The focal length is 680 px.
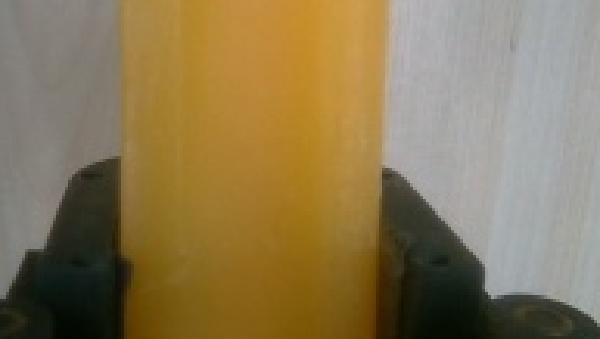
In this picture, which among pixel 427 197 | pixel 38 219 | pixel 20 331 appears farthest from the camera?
pixel 427 197

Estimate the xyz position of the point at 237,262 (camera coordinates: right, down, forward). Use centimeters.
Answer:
(-0.7, 1.0, 7.1)

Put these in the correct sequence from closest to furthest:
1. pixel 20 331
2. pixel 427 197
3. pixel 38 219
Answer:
pixel 20 331, pixel 38 219, pixel 427 197

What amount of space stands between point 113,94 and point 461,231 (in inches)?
4.42

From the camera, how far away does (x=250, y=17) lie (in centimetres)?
6.6

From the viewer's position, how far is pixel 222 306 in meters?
0.072

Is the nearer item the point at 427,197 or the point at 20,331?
the point at 20,331

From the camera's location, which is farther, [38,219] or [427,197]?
[427,197]

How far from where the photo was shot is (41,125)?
18.3 cm

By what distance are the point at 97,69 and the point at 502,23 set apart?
0.381ft

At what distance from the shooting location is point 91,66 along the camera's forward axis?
0.600 ft

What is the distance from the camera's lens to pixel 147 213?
0.232 ft

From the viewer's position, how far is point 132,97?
0.069 metres

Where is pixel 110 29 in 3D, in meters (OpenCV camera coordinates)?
(-0.053, -0.039, 0.182)

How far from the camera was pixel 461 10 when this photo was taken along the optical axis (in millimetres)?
204

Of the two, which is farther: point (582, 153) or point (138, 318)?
point (582, 153)

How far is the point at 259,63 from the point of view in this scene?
67 millimetres

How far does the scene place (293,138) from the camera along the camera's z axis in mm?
70

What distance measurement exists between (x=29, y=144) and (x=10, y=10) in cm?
3.8

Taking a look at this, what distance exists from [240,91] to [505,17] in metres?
0.157

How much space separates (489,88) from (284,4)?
0.505ft

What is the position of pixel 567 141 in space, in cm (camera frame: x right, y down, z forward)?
(7.8, -0.8, 21.9)
